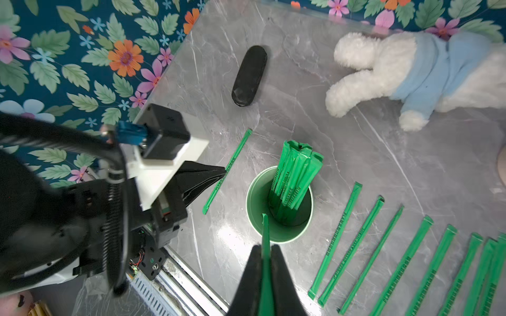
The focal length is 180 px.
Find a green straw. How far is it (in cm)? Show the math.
Location: (248, 132)
Endpoints: (203, 213), (250, 129)
Size in pixels = √((250 − 203)² + (213 − 129)²) = 96 px
Actual size ≈ 23.8 cm
Distance from the camera = focal length × actual size / size in pixels = 180 × 23.8 / 96 = 44.6 cm
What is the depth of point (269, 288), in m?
0.069
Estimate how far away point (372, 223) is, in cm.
35.9
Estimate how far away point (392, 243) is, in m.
0.344
